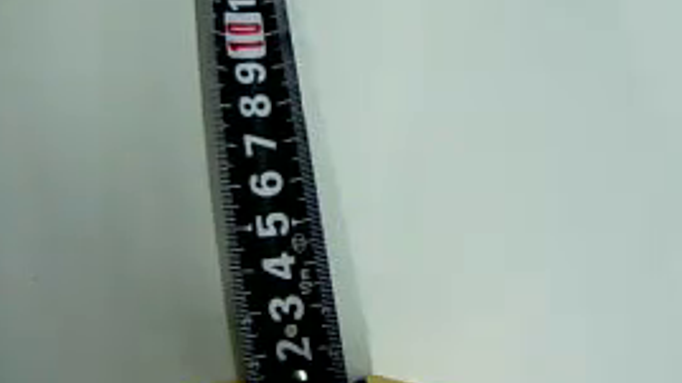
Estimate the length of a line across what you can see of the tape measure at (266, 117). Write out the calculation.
True span: about 2.2 cm
Edges: (211, 127), (301, 112)
Span in pixels = sqrt((301 - 211)^2 + (127 - 112)^2) = 91 px
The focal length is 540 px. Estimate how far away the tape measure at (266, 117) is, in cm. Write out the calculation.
Distance from the camera = focal length * true span / span in pixels = 540 * 2.2 / 91 = 13.1 cm
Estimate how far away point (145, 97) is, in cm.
14.6
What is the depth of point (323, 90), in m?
0.146
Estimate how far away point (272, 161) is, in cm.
12.7
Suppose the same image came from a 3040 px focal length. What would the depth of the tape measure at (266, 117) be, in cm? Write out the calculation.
Distance from the camera = focal length * true span / span in pixels = 3040 * 2.2 / 91 = 73.5 cm
